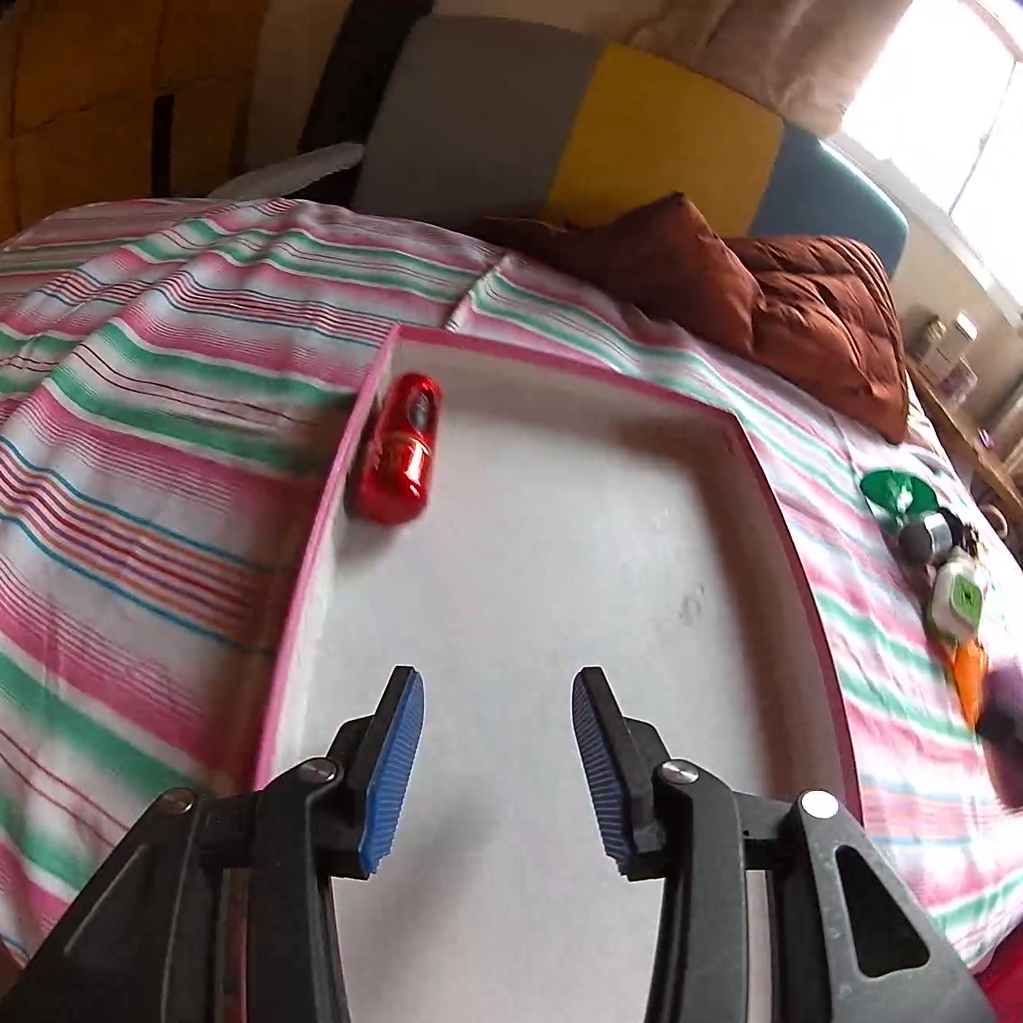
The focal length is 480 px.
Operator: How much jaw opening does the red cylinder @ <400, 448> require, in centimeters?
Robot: 2.4
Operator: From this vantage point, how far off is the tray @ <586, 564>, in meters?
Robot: 0.185
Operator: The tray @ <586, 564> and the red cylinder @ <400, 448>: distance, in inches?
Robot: 3.2
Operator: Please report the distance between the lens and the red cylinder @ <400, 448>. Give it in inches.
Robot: 6.4
